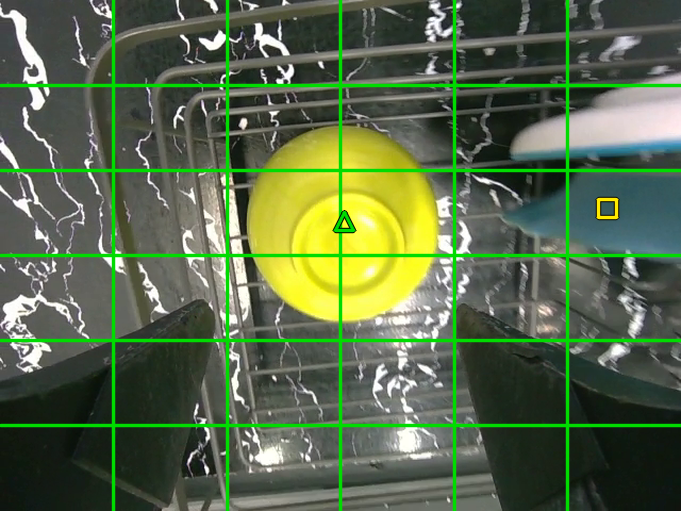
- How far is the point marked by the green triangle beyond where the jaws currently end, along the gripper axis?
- 5.2 centimetres
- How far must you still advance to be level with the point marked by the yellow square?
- 2.6 centimetres
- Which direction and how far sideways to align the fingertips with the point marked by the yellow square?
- Right: 9.5 centimetres
